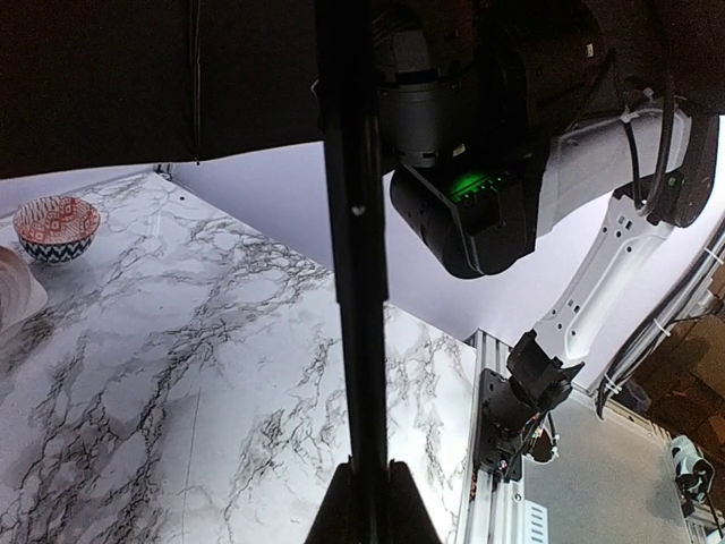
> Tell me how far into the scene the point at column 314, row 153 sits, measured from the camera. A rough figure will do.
About 64cm from the camera.
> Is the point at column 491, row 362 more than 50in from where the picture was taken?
nope
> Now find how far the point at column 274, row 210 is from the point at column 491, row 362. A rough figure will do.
Best guess: 48cm.
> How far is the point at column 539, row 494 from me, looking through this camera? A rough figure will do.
I'd estimate 40cm.
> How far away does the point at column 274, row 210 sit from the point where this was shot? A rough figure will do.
Looks like 70cm.
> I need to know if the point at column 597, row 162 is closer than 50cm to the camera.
yep
